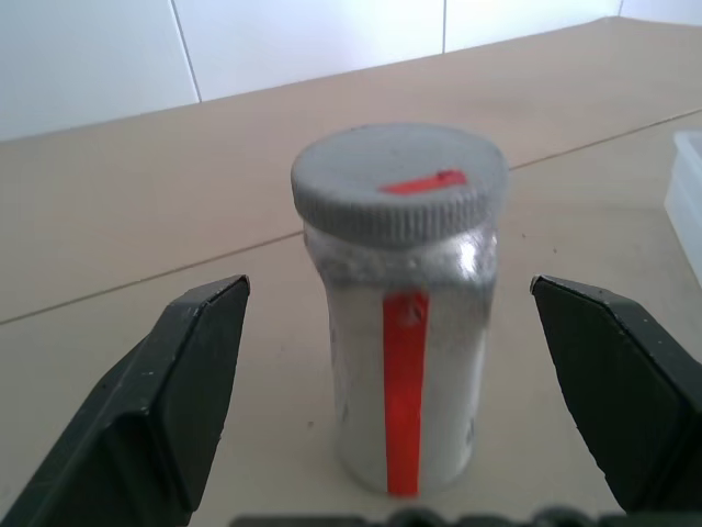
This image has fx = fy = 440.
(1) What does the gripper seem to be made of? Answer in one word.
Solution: Plastic
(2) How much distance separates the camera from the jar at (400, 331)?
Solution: 9.3 centimetres.
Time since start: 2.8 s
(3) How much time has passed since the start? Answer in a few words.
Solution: 2.8 seconds
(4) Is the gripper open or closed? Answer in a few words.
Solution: It is open
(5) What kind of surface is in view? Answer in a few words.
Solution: A beige tiled surface
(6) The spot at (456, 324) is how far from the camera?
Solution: 9.6 centimetres.
